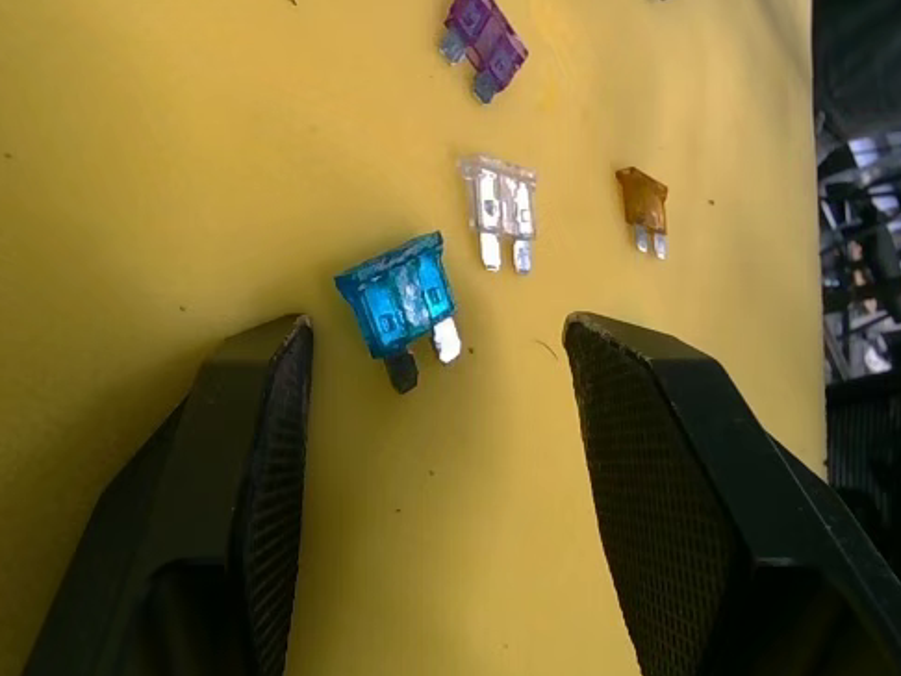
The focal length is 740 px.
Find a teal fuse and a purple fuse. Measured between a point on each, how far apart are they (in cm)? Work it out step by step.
Teal fuse: pixel (399, 293), depth ≈ 9.9 cm
Purple fuse: pixel (481, 36), depth ≈ 13.7 cm
Gap in the image plane ≈ 5.0 cm
Depth gap = 13.7 - 9.9 = 3.8 cm
Straight-line distance = sqrt(gap in the image plane^2 + depth gap^2) = sqrt(5.0^2 + 3.8^2) = 6.3 cm
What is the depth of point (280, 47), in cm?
10.3
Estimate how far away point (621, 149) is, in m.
0.179
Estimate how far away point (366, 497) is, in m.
0.095
